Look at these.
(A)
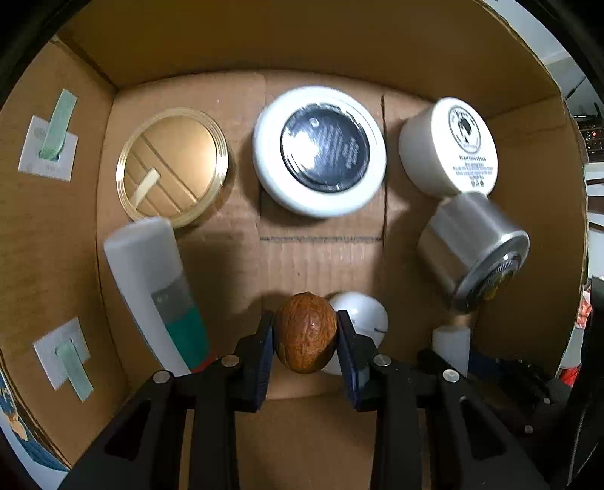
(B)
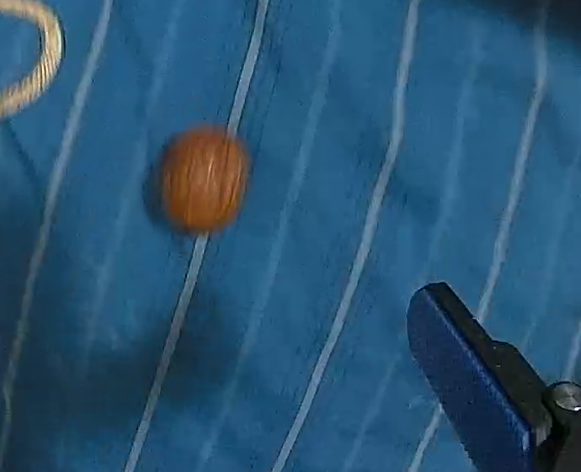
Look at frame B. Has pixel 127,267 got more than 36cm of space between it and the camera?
No
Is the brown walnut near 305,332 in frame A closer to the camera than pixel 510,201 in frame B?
Yes
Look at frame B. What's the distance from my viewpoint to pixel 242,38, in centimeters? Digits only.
20.0
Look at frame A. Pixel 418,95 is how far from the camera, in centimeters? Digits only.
13.8
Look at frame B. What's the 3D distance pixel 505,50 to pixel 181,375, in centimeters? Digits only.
20.4
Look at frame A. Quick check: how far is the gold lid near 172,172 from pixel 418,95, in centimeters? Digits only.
18.0
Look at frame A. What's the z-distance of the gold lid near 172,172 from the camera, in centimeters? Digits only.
10.9
